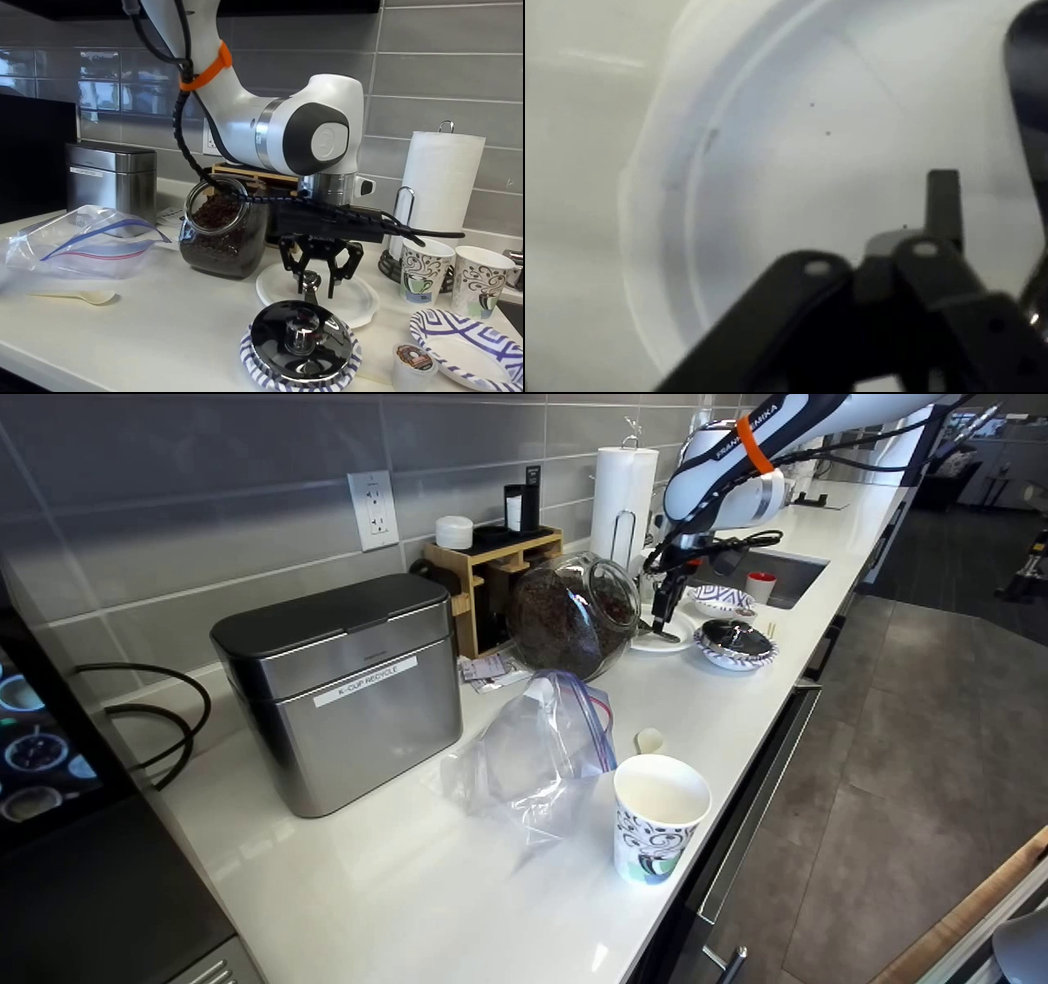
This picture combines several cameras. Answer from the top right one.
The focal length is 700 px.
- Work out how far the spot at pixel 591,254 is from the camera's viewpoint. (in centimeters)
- 22.9 cm.
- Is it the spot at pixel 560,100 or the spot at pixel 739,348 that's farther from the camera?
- The spot at pixel 560,100.
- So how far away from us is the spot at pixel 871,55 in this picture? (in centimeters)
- 17.4 cm.
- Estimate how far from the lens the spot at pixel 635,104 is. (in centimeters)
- 20.0 cm.
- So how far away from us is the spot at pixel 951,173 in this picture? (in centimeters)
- 15.5 cm.
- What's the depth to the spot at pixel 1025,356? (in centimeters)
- 8.7 cm.
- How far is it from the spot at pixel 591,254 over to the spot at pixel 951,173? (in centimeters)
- 12.2 cm.
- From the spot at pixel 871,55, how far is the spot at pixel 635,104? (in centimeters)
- 6.7 cm.
